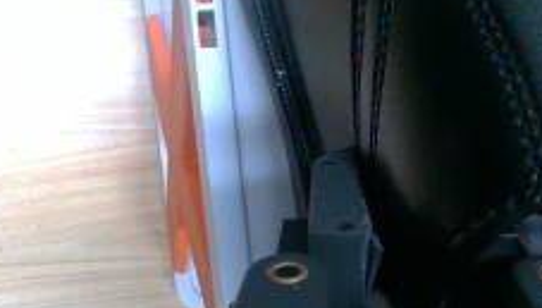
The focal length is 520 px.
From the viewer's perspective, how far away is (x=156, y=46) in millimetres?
292

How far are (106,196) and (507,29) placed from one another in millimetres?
272

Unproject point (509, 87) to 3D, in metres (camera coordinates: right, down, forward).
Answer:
(0.034, -0.010, 0.070)

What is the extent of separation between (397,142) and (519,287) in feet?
0.10

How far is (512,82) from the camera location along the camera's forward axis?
7.0 cm

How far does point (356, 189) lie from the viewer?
9.4 centimetres

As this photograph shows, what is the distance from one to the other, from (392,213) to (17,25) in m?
0.26

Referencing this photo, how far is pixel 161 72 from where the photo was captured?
0.29 meters

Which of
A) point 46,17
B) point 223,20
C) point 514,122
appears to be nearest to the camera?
point 514,122

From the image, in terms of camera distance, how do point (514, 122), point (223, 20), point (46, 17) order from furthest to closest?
point (46, 17)
point (223, 20)
point (514, 122)

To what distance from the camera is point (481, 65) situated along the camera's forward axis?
7.3cm

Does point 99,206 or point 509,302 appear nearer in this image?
point 509,302

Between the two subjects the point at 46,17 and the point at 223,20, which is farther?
the point at 46,17

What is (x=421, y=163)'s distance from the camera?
8.2 cm

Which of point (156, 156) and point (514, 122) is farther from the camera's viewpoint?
point (156, 156)

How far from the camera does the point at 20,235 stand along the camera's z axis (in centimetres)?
29.9

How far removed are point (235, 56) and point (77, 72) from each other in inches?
6.82

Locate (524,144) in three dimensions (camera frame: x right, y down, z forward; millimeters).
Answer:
(35, -1, 69)

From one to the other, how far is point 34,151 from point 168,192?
7.3 centimetres

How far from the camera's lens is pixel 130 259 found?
1.029 ft

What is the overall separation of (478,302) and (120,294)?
10.64 inches

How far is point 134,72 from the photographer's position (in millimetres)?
308

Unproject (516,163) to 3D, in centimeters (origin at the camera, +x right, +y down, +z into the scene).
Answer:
(3.5, 0.1, 6.9)
